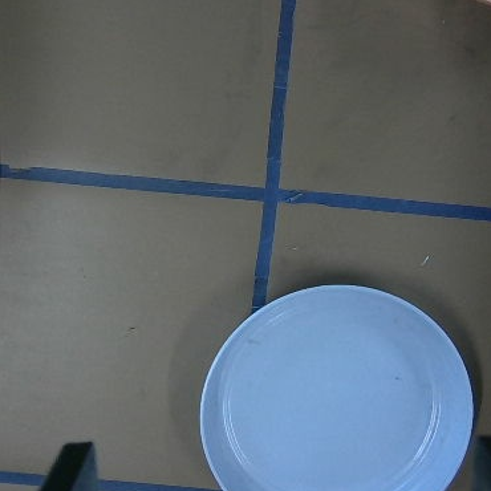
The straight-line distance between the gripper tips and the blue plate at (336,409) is 0.329 meters.
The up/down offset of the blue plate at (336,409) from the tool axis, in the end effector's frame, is 0.108 meters down.
